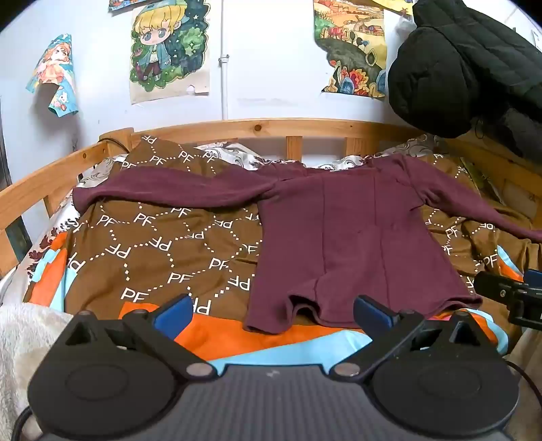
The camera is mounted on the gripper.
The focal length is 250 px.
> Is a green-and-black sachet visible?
No
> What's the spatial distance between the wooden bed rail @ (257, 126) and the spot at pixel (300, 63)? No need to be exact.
I get 26 cm.
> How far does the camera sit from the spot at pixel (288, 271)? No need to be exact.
The depth is 38 cm.
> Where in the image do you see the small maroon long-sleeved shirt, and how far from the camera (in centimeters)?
(352, 237), 45 cm
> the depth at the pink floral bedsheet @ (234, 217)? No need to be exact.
I don't see a pink floral bedsheet.
